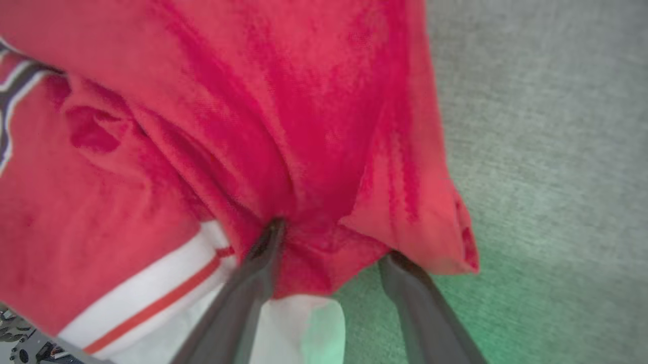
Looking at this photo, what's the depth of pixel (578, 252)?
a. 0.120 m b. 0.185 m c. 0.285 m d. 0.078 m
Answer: d
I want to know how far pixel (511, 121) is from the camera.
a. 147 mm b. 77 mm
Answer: b
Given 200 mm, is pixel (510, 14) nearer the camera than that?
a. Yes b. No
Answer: a
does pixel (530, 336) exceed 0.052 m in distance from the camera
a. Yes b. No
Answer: a
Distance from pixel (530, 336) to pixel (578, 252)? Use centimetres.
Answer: 3.3 cm
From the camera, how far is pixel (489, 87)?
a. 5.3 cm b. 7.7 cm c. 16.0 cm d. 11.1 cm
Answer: b
